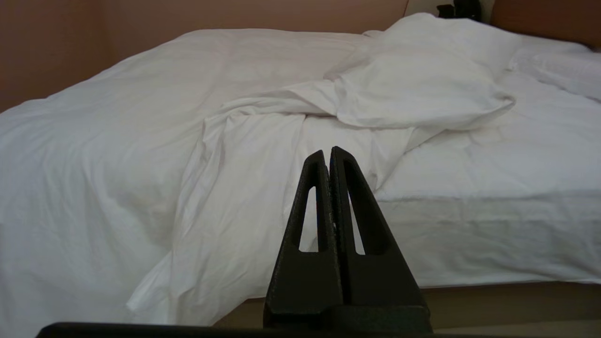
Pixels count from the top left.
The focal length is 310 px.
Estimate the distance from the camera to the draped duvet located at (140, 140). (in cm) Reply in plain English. About 54.4 cm.
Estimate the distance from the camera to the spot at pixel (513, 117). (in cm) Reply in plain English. About 84.0 cm.
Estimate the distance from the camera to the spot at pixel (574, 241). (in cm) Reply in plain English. About 60.4 cm.
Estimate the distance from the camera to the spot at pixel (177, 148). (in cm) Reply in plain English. About 53.6 cm.
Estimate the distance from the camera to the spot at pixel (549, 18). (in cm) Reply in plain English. About 155.6 cm.
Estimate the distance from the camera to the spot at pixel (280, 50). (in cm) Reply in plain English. About 132.9 cm.
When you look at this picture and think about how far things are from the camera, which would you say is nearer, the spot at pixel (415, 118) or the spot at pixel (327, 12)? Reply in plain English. The spot at pixel (415, 118) is closest.
